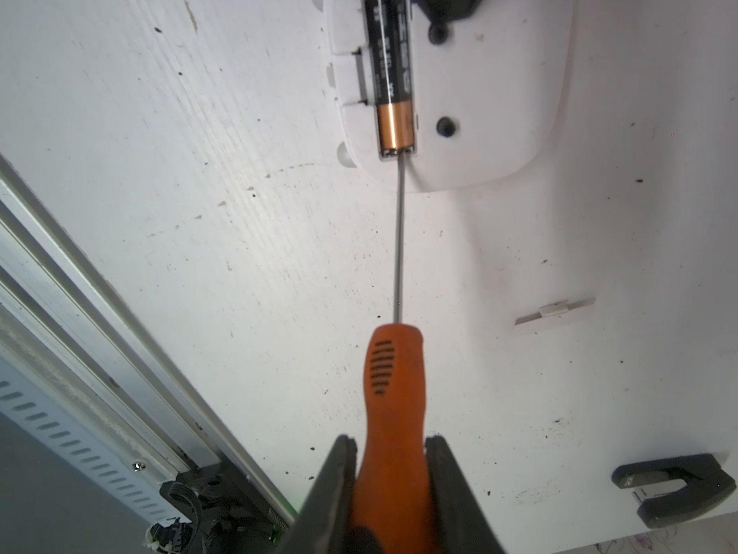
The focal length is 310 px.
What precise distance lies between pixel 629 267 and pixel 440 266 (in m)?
0.13

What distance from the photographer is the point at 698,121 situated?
0.525 ft

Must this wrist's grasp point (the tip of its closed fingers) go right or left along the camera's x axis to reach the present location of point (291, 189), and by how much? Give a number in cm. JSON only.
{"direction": "left", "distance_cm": 4.8}

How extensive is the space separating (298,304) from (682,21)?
245mm

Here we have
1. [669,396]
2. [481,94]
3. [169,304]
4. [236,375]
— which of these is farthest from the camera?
[669,396]

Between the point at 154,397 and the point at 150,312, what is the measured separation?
75 mm

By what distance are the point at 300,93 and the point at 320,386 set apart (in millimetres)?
188

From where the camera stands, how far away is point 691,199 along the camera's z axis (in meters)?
0.18

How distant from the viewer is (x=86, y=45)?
143 millimetres

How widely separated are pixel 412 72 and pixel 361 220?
0.08 metres

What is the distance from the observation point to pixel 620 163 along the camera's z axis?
16.9cm

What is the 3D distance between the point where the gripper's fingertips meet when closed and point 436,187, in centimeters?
11.3

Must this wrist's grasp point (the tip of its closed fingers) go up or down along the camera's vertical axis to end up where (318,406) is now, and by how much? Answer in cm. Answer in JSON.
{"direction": "down", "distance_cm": 4.8}

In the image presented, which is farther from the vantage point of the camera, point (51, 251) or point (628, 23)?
point (51, 251)

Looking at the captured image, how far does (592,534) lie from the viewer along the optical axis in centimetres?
39.1

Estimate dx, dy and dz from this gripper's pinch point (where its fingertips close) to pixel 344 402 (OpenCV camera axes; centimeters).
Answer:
(-2.5, 4.5, 15.9)

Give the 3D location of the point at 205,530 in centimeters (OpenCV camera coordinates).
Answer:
(-15.1, 21.9, 29.7)

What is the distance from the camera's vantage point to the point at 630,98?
15.4 centimetres

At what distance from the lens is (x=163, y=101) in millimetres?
153

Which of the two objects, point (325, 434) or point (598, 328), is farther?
point (325, 434)

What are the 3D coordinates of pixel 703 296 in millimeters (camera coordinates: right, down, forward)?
(248, 14, 217)

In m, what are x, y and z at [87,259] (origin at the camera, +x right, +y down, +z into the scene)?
(-0.166, -0.010, 0.192)

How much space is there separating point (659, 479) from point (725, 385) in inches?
4.69

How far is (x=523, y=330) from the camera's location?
0.737 ft

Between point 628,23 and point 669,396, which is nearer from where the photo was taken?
point 628,23

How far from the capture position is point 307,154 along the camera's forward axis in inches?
6.48

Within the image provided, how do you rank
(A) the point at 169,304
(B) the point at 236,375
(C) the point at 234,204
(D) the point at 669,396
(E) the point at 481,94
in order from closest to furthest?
1. (E) the point at 481,94
2. (C) the point at 234,204
3. (A) the point at 169,304
4. (B) the point at 236,375
5. (D) the point at 669,396
